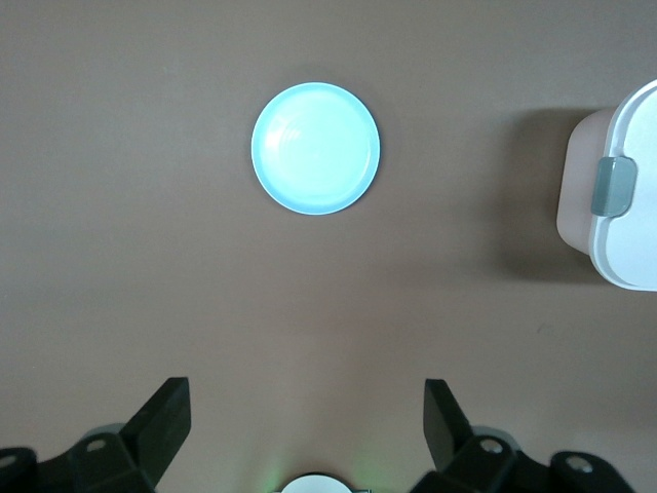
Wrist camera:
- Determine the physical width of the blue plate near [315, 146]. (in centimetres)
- About 18.5 cm.
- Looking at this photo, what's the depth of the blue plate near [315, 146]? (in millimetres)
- About 583 mm.
